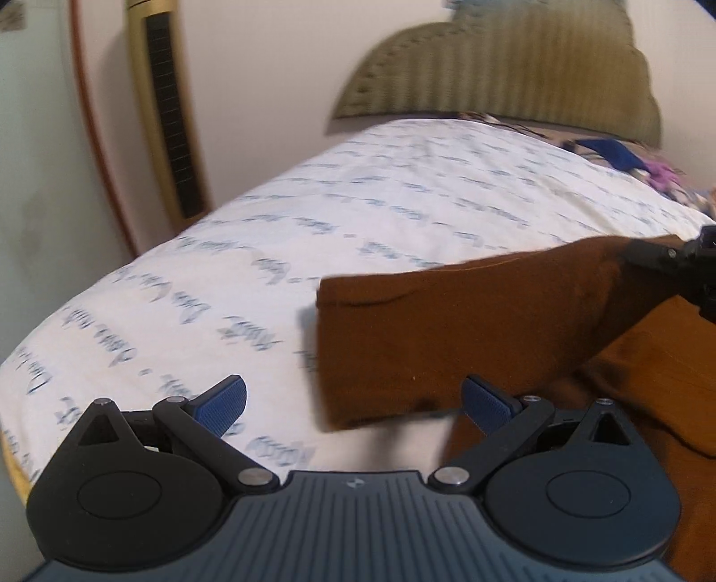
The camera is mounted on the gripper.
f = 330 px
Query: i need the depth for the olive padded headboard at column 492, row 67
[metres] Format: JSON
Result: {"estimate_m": 0.876}
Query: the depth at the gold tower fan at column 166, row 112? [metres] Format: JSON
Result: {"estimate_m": 0.575}
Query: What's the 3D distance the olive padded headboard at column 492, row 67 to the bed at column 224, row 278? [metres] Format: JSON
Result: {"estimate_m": 1.143}
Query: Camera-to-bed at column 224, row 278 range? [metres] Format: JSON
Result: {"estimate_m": 0.268}
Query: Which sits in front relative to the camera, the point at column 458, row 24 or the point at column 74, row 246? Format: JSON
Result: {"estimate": "point at column 74, row 246"}
